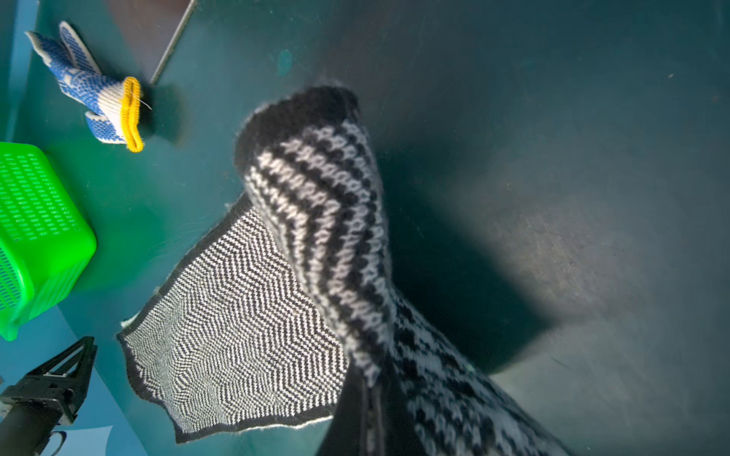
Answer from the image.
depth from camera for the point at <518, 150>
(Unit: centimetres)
From the viewpoint of this photo, the point at <518, 150> is 15.7 centimetres away.

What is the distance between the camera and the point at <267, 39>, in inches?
Looking through the camera, the point at <267, 39> is about 8.2 inches away.

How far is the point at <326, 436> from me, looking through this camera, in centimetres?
In camera coordinates, the point at <326, 436> has a depth of 6.4 centimetres.

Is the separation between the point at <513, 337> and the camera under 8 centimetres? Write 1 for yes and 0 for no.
0

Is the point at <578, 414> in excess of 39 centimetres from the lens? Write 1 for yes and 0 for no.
0

